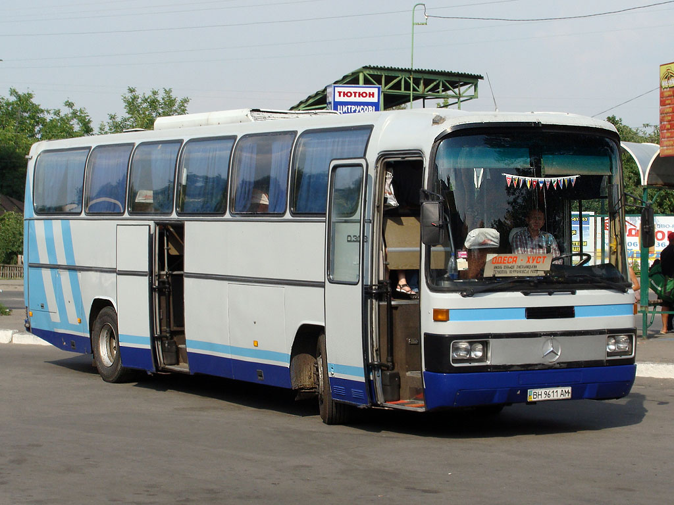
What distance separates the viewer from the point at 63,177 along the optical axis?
47.5 ft

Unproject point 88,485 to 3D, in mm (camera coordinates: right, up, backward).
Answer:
(-1839, -1727, -7164)

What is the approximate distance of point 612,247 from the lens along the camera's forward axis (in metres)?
9.29

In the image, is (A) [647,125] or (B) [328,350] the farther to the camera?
(A) [647,125]

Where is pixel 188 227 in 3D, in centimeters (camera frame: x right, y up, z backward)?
(-184, 31, -1199)

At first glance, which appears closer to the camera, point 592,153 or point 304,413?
point 592,153

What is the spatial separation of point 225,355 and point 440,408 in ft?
11.8

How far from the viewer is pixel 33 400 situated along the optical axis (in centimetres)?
1153

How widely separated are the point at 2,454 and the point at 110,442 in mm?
1002

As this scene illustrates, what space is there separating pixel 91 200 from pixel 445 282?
272 inches

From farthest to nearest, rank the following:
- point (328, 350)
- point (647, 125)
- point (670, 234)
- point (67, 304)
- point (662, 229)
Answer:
point (647, 125) > point (662, 229) > point (670, 234) > point (67, 304) > point (328, 350)

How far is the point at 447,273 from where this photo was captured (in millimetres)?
8656

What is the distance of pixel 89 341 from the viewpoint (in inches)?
552

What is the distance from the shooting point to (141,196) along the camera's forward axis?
12.9 metres

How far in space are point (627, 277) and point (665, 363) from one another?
4832 mm

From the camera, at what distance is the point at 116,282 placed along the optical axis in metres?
13.2

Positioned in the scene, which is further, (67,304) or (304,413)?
(67,304)

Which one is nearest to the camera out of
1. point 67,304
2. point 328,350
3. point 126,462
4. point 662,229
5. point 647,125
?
point 126,462

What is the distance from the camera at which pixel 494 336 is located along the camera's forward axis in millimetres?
8562

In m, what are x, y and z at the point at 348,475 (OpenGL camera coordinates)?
(0.09, -1.74, -7.54)

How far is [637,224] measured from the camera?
3222 centimetres

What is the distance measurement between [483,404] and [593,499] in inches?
81.0

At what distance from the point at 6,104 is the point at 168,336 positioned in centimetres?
6227
